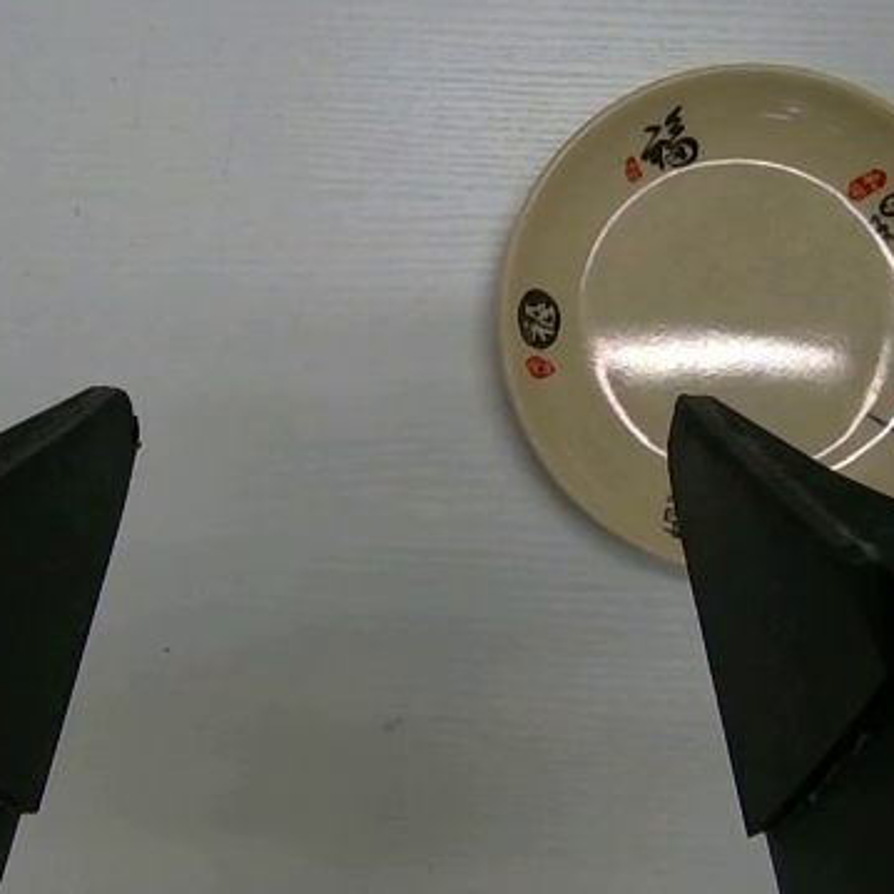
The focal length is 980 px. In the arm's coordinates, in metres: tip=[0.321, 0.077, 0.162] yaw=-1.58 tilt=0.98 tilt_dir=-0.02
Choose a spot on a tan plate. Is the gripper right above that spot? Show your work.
Tan plate: at (750, 235)
Spot straight below the gripper: (409, 407)
Offset right in the image ~ 0.105 m
Offset up in the image ~ 0.052 m
Image right, in the arm's axes = (cos(yaw), sin(yaw)) = (cos(-1.58), sin(-1.58)) = (-0.009, -1.000)
Image up, in the arm's axes = (-sin(yaw), cos(yaw)) = (1.000, -0.009)
Move = offset right * image right + offset up * image up = 0.105 * (-0.009, -1.000) + 0.052 * (1.000, -0.009) = (0.051, -0.105) m
New position = tip + move = (0.321, 0.077) + (0.051, -0.105) = (0.372, -0.028) m
Length of the move = sqrt(0.051**2 + (-0.105)**2) = 0.117 m
Lined up (within 0.02 m)? 0.117 >= 0.02, so no
